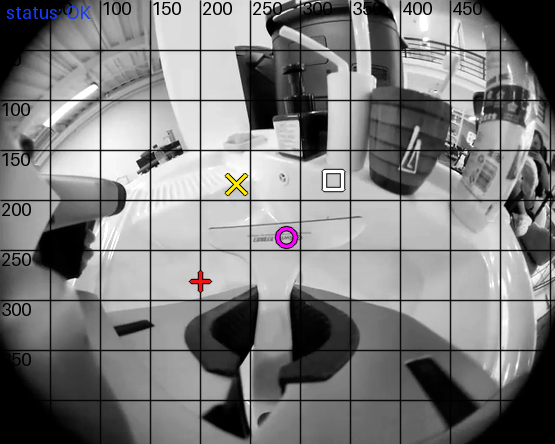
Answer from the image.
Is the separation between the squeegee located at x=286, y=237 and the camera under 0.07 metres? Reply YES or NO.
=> NO
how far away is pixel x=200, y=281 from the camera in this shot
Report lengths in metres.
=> 0.203
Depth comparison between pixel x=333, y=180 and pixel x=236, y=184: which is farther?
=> pixel x=236, y=184
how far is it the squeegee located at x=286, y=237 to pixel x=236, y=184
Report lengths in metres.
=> 0.217
